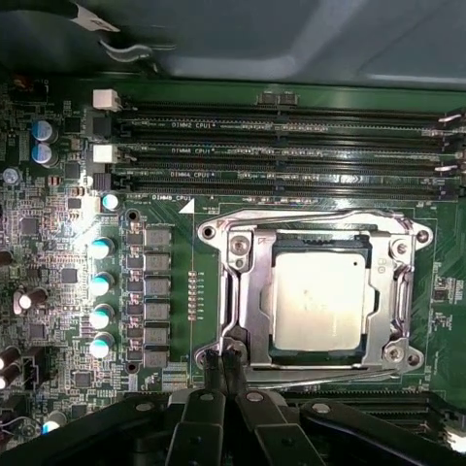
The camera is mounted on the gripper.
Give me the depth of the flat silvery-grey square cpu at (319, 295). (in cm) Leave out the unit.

16.2

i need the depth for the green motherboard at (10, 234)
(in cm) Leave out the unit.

16.3

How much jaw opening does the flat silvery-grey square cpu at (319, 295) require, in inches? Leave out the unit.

1.6

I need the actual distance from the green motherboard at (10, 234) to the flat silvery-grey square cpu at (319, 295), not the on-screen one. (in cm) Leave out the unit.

13.4

